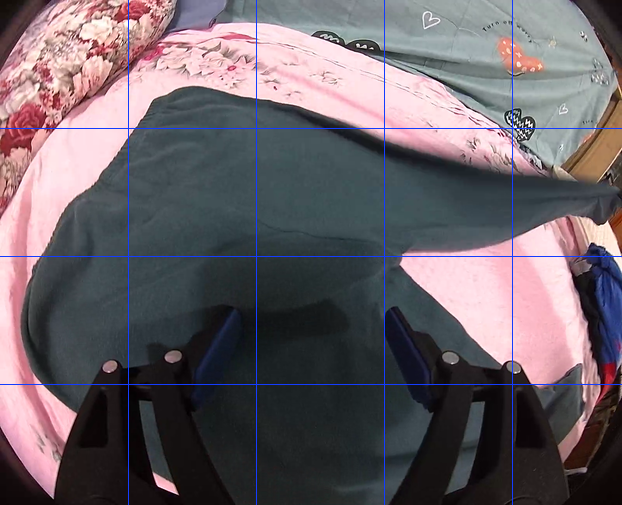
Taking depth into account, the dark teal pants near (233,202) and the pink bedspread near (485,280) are 0.227 m apart.
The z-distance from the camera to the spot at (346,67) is 0.341 m.
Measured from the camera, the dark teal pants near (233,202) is 0.143 m away.
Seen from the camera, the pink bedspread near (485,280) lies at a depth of 0.182 m.
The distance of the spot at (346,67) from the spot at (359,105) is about 0.156 m.
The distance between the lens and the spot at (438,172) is 0.238 m.
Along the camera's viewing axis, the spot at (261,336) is 0.114 m out.
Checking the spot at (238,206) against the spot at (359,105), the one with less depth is the spot at (238,206).
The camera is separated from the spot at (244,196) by 0.149 m.
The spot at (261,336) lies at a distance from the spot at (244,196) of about 0.088 m.
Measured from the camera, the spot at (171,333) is 0.100 m away.
